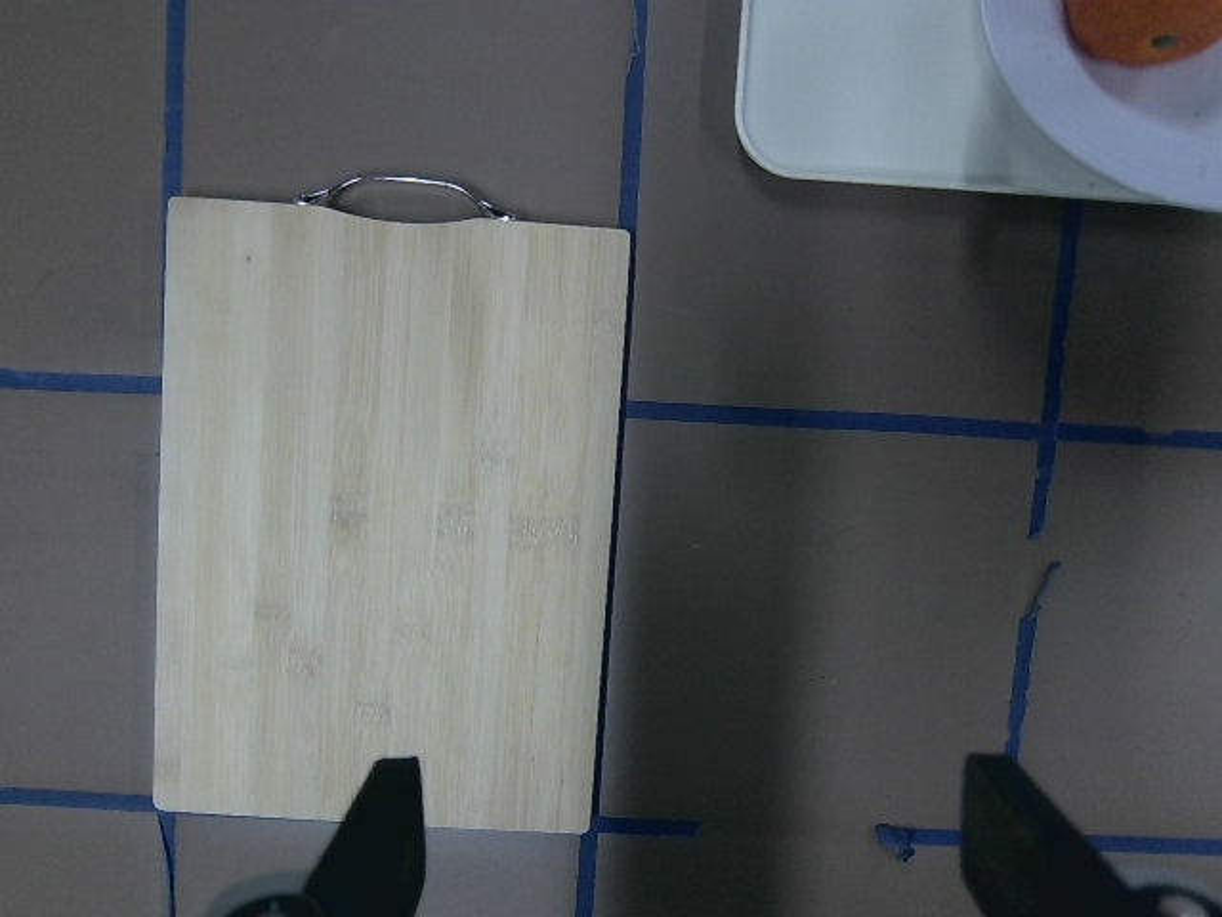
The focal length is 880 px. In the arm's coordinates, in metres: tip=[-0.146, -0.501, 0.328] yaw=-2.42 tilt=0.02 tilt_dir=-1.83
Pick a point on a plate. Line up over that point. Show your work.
Plate: at (1142, 125)
Spot straight below the gripper: (627, 511)
Offset right in the image ≈ 0.253 m
Offset up in the image ≈ 0.192 m
Image right, in the arm's axes = (cos(yaw), sin(yaw)) = (cos(-2.42), sin(-2.42)) = (-0.751, -0.661)
Image up, in the arm's axes = (-sin(yaw), cos(yaw)) = (0.661, -0.751)
Move = offset right · image right + offset up · image up = 0.253 · (-0.751, -0.661) + 0.192 · (0.661, -0.751) = (-0.063, -0.311) m
New position = tip + move = (-0.146, -0.501) + (-0.063, -0.311) = (-0.209, -0.812) m
Distance to move = √((-0.063)² + (-0.311)²) = 0.317 m
Lined up already (within 0.02 m)? 0.317 ≥ 0.02, so no
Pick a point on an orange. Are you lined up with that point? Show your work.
Orange: at (1135, 33)
Spot straight below the gripper: (627, 511)
Offset right in the image ≈ 0.244 m
Offset up in the image ≈ 0.233 m
Image right, in the arm's axes = (cos(yaw), sin(yaw)) = (cos(-2.42), sin(-2.42)) = (-0.751, -0.661)
Image up, in the arm's axes = (-sin(yaw), cos(yaw)) = (0.661, -0.751)
Move = offset right · image right + offset up · image up = 0.244 · (-0.751, -0.661) + 0.233 · (0.661, -0.751) = (-0.029, -0.336) m
New position = tip + move = (-0.146, -0.501) + (-0.029, -0.336) = (-0.175, -0.837) m
Distance to move = √((-0.029)² + (-0.336)²) = 0.337 m
Lined up (within 0.02 m)? 0.337 ≥ 0.02, so no
